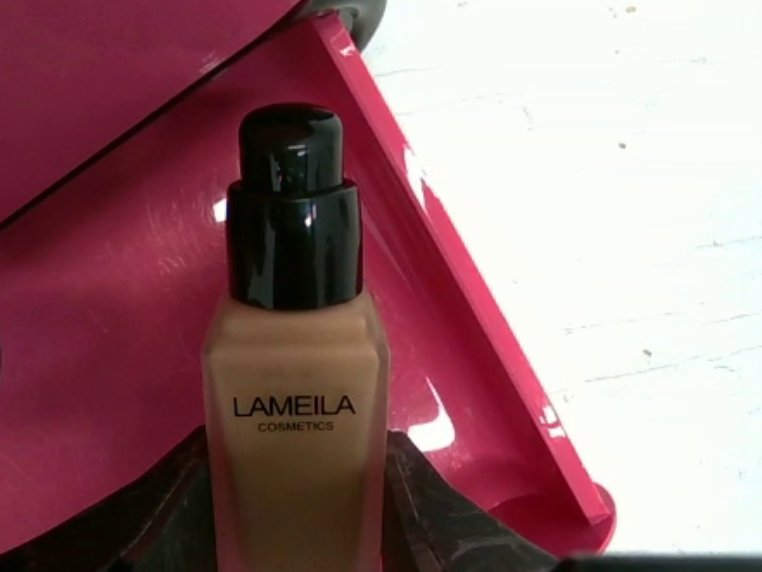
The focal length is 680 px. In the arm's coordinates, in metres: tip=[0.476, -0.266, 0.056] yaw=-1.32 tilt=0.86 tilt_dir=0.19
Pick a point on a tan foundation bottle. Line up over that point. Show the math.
Tan foundation bottle: at (296, 356)
Where the gripper would land: (303, 444)
Error right in the image ~ -0.002 m
Error up in the image ~ 0.019 m
Image right, in the arm's axes = (cos(yaw), sin(yaw)) = (cos(-1.32), sin(-1.32)) = (0.248, -0.969)
Image up, in the arm's axes = (-sin(yaw), cos(yaw)) = (0.969, 0.248)
Move = error right * image right + error up * image up = -0.002 * (0.248, -0.969) + 0.019 * (0.969, 0.248) = (0.018, 0.007) m
New position = tip + move = (0.476, -0.266) + (0.018, 0.007) = (0.494, -0.259) m
Length of the move = sqrt(0.018**2 + 0.007**2) = 0.019 m
Already lined up (within 0.02 m)? 0.019 < 0.02, so yes
